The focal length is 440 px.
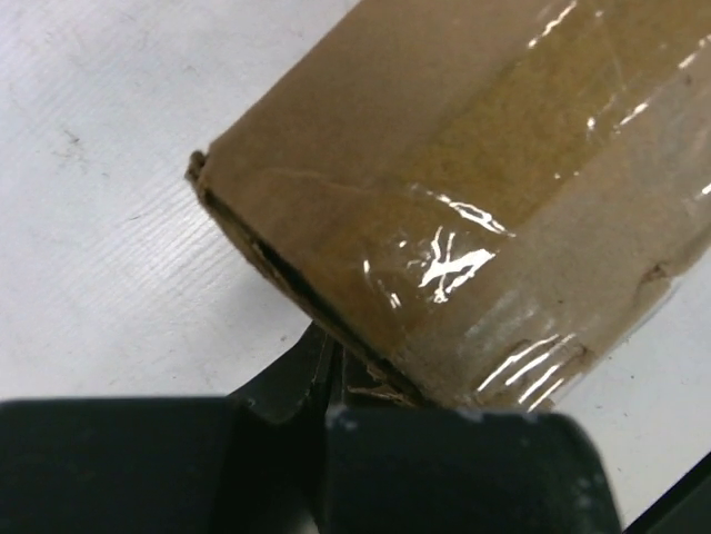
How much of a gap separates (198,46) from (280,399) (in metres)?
0.20

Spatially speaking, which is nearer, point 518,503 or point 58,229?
point 518,503

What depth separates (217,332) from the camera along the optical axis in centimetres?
23.8

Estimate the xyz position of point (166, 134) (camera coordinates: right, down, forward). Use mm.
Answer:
(-95, -70, 219)

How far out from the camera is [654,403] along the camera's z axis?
291 mm

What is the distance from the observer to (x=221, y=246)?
0.760 feet

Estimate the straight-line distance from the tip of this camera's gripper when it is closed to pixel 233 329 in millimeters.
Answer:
109

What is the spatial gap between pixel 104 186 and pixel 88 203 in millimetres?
12

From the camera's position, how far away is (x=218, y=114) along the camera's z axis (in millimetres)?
222

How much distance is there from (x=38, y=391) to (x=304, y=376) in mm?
212

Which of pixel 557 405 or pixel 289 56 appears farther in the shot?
pixel 557 405

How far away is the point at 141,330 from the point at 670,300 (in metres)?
0.32

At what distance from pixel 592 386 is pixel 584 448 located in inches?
11.43

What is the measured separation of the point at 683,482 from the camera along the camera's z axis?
0.30 metres

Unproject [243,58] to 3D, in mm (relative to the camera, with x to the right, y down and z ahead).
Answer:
(-55, -108, 220)

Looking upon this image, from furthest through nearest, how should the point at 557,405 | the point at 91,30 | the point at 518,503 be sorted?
1. the point at 557,405
2. the point at 91,30
3. the point at 518,503

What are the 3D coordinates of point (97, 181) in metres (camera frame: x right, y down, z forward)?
(-0.129, -0.045, 0.218)

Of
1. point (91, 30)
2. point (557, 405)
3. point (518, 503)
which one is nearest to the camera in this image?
point (518, 503)

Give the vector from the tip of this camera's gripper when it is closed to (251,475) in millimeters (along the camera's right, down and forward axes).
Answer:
(-5, 3, -106)

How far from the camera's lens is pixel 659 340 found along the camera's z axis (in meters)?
0.28

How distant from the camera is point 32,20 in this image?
20.4 centimetres

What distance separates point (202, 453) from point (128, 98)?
231 millimetres

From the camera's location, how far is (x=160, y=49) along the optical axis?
21.3 centimetres

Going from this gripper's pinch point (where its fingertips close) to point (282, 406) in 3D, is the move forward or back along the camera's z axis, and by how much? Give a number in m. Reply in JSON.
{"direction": "back", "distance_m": 0.077}

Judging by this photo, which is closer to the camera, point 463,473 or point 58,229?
point 463,473

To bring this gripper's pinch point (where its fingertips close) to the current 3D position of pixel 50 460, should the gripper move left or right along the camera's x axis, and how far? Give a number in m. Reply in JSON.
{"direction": "left", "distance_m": 0.017}

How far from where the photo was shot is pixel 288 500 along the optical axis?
0.06 meters
